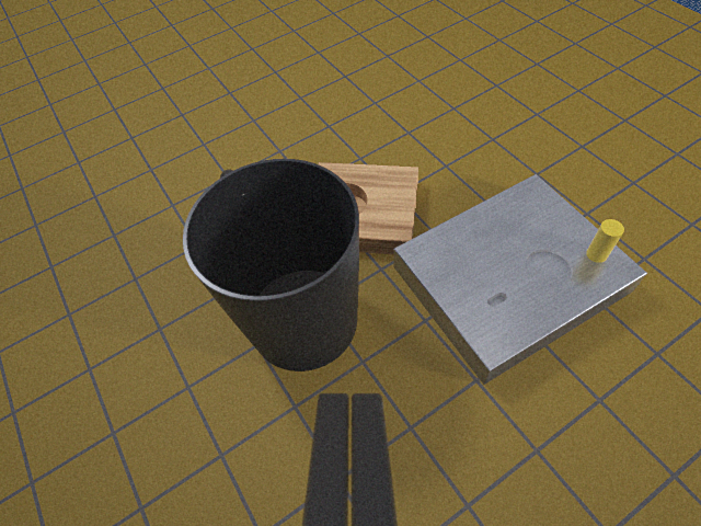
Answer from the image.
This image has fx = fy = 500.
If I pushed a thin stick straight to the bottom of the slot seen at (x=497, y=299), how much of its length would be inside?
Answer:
About 4 millimeters
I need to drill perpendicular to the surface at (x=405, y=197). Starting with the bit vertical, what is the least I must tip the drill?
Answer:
About 0 deg
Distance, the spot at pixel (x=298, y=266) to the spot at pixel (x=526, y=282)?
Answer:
About 150 millimeters
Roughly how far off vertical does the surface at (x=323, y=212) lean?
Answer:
About 4 deg
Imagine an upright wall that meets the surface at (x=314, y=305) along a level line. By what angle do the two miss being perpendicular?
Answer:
About 86 deg
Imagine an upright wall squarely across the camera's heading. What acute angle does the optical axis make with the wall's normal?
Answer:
About 56 deg
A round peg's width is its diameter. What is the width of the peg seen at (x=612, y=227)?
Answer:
About 13 millimeters
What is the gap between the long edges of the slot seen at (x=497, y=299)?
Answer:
About 6 millimeters
